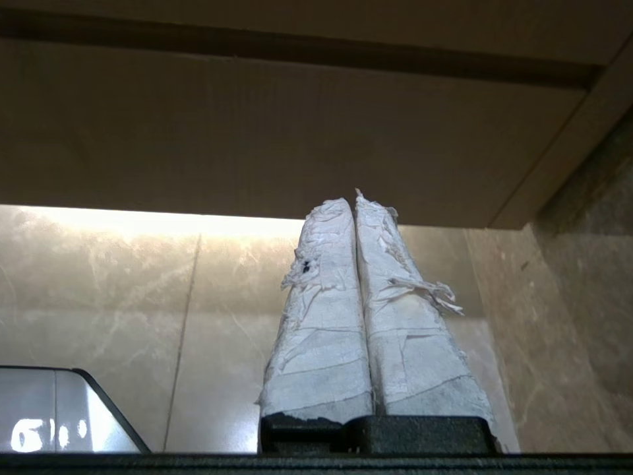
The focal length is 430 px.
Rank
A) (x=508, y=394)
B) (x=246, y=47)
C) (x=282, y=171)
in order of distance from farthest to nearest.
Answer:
(x=508, y=394) → (x=282, y=171) → (x=246, y=47)

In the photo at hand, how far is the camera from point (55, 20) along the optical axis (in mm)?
392

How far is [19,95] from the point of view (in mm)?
454

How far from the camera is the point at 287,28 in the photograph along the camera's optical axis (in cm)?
40.1

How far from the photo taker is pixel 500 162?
54.9cm

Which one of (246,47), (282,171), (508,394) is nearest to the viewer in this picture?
(246,47)

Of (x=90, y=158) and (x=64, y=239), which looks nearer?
(x=90, y=158)

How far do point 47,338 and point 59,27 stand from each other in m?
0.527

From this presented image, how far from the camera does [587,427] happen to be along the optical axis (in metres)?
0.563

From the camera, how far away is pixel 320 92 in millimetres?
458

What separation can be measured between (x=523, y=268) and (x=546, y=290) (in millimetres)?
64

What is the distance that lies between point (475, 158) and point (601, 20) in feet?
0.622

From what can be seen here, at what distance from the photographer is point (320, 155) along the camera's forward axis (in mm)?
535

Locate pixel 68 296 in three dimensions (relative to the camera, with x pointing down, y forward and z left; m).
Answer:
(0.105, 0.751, 0.443)

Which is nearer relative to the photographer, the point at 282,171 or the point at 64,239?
the point at 282,171

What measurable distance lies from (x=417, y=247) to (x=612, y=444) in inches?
18.13

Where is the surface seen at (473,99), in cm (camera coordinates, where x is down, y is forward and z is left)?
(-15.3, 46.8, -17.5)

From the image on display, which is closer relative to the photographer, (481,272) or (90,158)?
(90,158)

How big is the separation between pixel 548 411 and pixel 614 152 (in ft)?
1.293

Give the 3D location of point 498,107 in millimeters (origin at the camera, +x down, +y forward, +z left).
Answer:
(-147, 477, -207)

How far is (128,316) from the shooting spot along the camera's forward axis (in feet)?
2.435

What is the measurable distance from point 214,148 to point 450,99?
28.2 centimetres

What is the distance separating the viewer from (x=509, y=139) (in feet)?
1.696
